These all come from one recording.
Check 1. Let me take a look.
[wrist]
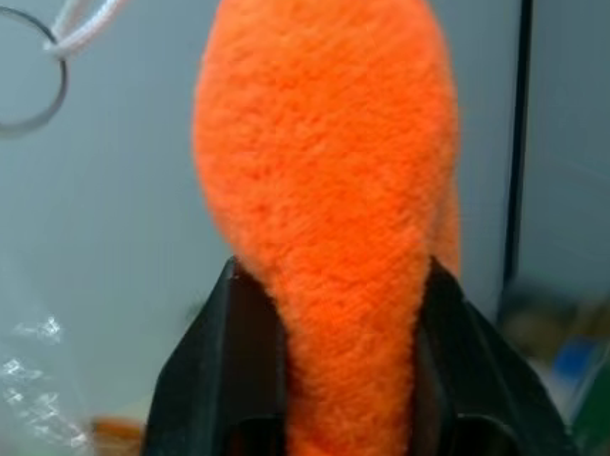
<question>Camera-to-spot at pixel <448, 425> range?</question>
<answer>approx. 2.4 inches</answer>
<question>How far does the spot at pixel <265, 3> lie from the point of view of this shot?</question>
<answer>approx. 2.7 inches</answer>
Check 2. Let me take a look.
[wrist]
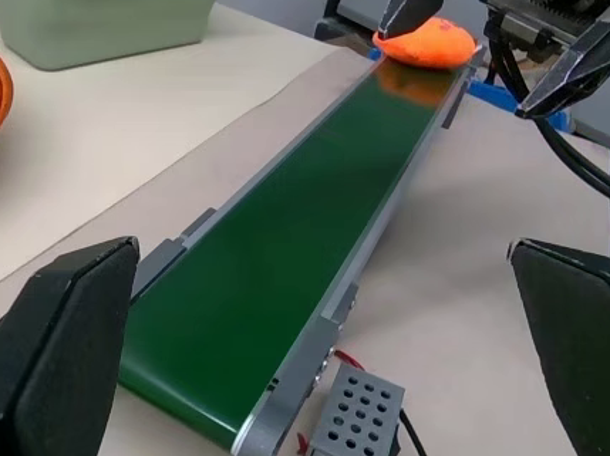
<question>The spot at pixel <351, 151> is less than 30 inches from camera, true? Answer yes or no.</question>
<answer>yes</answer>
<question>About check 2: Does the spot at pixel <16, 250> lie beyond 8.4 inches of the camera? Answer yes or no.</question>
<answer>yes</answer>
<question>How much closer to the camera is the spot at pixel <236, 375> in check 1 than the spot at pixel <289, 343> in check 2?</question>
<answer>8.3 inches</answer>
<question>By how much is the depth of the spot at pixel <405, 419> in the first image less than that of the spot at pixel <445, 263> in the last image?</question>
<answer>14.9 inches</answer>
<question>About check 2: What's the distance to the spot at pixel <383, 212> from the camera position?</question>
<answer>approx. 14.8 inches</answer>
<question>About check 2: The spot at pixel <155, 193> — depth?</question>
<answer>approx. 17.4 inches</answer>
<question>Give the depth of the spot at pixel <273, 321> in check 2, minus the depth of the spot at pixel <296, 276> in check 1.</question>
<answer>8.3 inches</answer>
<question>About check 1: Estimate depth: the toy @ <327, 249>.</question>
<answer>approx. 2.6 inches</answer>
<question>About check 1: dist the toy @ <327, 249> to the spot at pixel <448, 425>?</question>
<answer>approx. 0.9 inches</answer>
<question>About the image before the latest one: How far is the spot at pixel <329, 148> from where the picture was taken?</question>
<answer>approx. 2.7 inches</answer>
